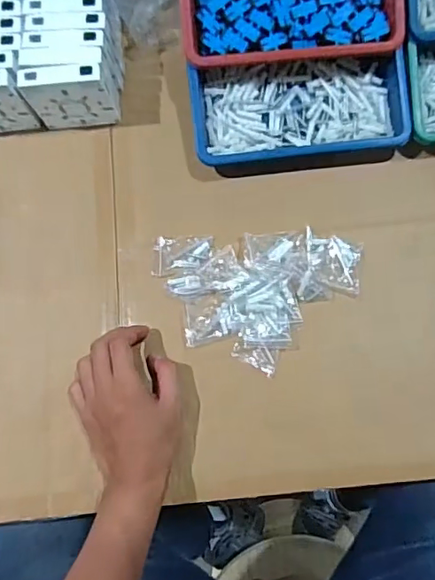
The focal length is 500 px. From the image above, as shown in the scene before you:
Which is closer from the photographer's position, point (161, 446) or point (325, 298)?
point (161, 446)

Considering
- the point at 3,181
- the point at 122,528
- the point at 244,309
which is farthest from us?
the point at 3,181

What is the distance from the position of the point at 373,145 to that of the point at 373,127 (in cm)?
2.1

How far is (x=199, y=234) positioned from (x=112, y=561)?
1.087 feet

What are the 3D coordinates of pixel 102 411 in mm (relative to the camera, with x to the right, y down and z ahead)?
(-107, 113, 483)

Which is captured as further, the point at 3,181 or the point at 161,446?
the point at 3,181

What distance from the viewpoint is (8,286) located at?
58.9cm

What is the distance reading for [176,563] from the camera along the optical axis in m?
0.56

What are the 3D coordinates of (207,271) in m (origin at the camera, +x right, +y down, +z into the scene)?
(-0.010, -0.021, 0.545)

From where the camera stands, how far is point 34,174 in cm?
61.4

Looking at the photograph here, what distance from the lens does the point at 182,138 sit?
59.4cm

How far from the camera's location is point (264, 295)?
52.3 cm

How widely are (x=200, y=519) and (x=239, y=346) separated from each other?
1.636 ft

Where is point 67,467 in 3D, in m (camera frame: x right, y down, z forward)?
(-0.150, 0.179, 0.525)

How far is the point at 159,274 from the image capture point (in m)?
0.55

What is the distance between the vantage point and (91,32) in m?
0.54

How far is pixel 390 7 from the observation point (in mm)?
529

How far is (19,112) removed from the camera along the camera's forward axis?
1.905 feet

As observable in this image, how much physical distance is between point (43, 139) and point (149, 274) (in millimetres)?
225

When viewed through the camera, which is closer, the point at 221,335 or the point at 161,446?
the point at 161,446

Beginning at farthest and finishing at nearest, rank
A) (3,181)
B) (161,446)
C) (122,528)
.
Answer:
(3,181) > (161,446) > (122,528)

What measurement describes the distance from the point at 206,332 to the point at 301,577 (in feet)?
1.76

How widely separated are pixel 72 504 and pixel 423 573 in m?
0.34
